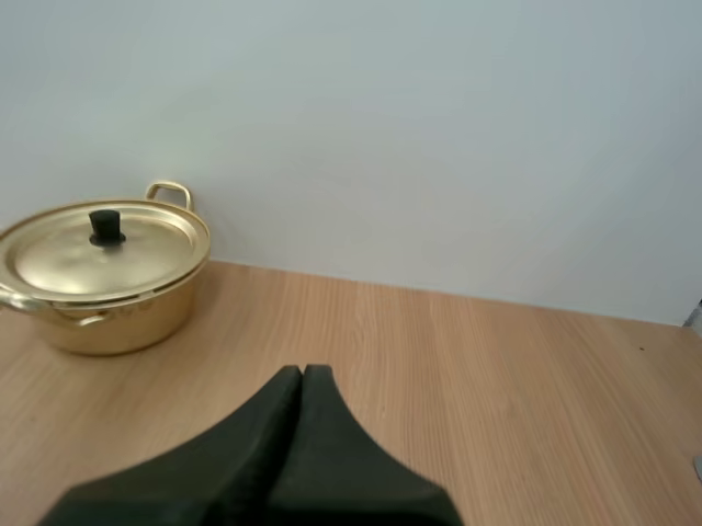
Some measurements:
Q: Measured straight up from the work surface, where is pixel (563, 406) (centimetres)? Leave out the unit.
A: 0.0
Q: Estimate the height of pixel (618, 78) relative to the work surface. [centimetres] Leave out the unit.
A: 25.4
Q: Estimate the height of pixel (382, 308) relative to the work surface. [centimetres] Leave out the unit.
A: 0.0
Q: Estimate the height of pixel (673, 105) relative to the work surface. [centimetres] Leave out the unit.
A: 23.9
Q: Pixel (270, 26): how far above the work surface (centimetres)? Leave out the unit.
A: 25.1
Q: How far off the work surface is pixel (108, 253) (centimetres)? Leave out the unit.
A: 7.5
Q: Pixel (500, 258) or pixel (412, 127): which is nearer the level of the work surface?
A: pixel (500, 258)
